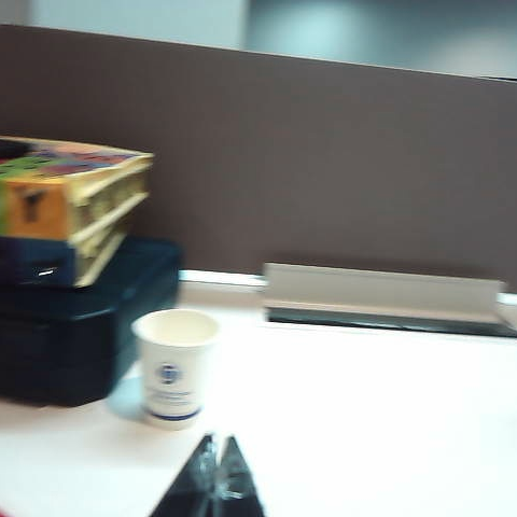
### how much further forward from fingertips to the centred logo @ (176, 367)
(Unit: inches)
9.4

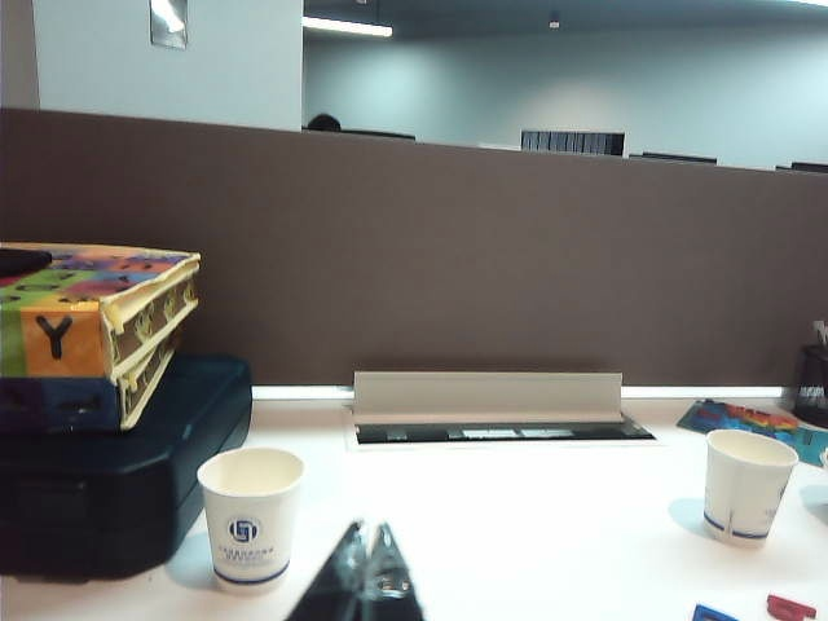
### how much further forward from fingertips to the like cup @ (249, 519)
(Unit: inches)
8.4

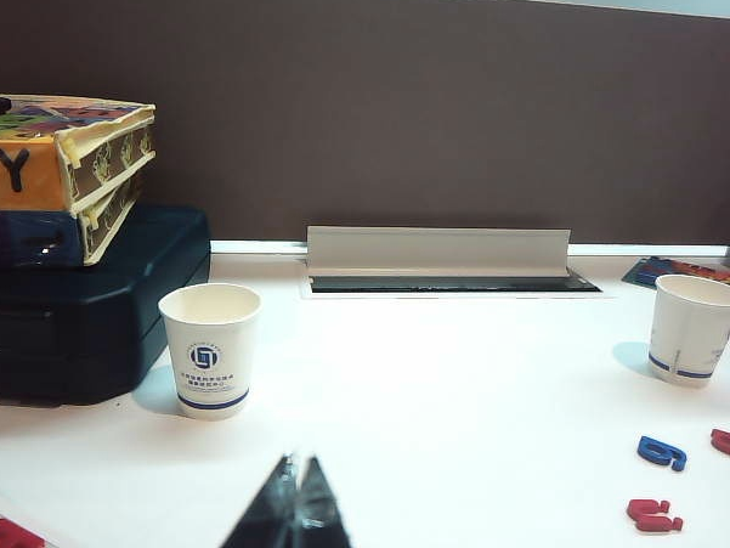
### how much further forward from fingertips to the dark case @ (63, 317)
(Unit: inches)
10.3

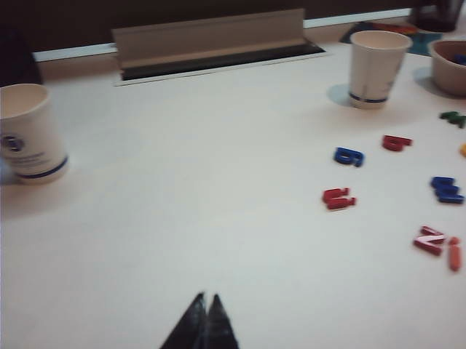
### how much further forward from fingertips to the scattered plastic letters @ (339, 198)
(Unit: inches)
8.2

